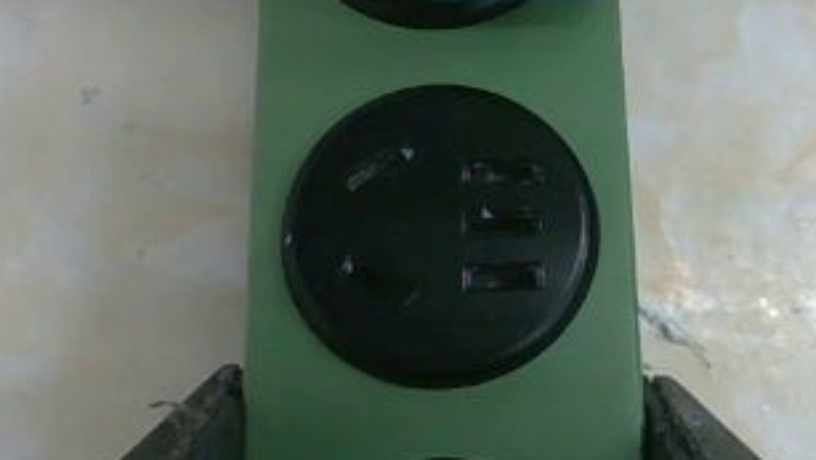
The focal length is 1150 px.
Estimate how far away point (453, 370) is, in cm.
12.8
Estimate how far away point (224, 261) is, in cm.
16.8
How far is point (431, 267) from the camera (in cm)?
13.2
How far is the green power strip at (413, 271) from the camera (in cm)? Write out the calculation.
Physical size ≈ 4.5 cm
Endpoints: (251, 271), (633, 271)
Apparent size = 633 − 251 = 382 px
Depth = focal length × physical size ÷ apparent size = 1150 × 4.5 ÷ 382 = 13.5 cm
